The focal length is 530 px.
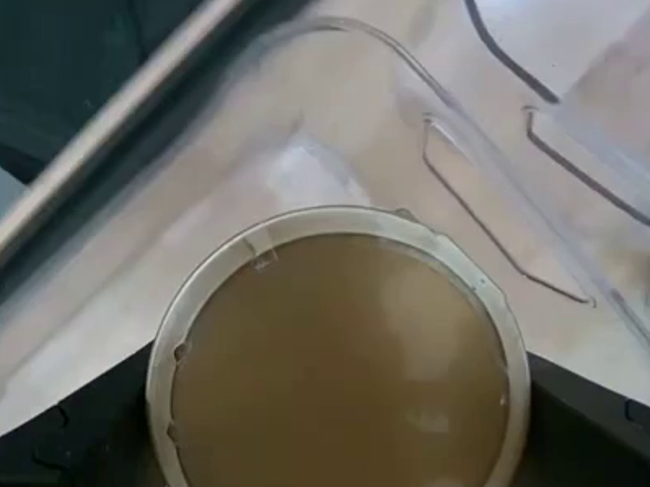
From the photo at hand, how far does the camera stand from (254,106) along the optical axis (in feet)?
0.777

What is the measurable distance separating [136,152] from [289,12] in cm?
9.1

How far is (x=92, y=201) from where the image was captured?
0.722ft

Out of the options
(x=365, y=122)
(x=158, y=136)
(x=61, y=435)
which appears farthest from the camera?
(x=365, y=122)

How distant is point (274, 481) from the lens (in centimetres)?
7.6

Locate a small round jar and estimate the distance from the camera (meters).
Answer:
(339, 377), 0.077 meters

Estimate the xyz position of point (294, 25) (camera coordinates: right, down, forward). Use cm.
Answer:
(-1.4, -9.7, 23.7)

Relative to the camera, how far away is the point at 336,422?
0.077m

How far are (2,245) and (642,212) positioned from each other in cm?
29.2

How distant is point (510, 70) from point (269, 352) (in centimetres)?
22.2

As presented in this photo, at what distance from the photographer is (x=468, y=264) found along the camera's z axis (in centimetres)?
8.1

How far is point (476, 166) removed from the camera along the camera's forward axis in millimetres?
255

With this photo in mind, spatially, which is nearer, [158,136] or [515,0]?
[158,136]

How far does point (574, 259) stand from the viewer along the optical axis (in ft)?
0.872

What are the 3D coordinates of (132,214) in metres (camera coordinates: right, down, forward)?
(-0.087, -0.013, 0.232)

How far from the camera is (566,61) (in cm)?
25.8

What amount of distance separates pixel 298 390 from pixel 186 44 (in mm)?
176

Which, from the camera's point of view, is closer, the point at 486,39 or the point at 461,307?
the point at 461,307
